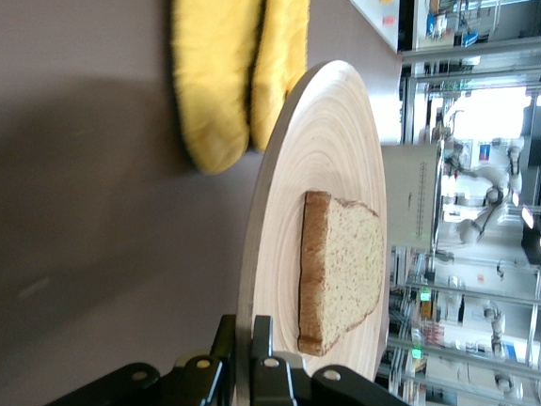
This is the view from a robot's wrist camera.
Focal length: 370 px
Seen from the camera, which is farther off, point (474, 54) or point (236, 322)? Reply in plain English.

Point (474, 54) is further away.

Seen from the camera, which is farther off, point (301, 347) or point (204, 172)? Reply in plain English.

Point (204, 172) is further away.

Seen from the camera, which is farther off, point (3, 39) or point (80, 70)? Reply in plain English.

Point (80, 70) is further away.

